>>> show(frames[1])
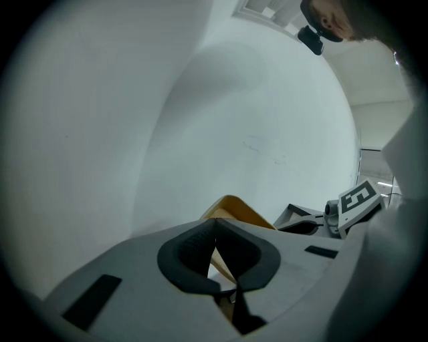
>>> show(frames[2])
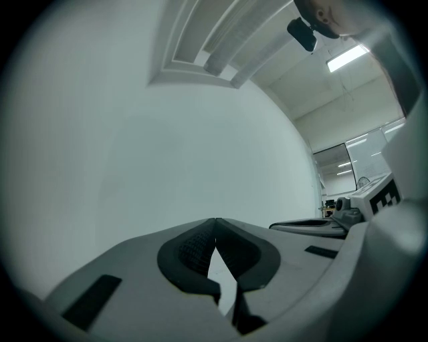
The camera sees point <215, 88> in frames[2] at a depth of 57.2 centimeters.
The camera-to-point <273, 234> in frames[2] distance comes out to 6.3 centimeters.
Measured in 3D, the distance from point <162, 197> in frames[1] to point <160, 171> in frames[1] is 7.7 centimeters.
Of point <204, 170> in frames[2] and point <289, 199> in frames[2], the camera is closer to point <204, 170> in frames[2].
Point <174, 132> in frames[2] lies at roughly 35.2 centimeters from the camera.
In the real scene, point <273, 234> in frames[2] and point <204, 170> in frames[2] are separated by 33.3 centimeters, point to point.
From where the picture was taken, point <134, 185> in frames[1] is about 22.2 centimeters away.
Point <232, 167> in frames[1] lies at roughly 28.9 centimeters from the camera.
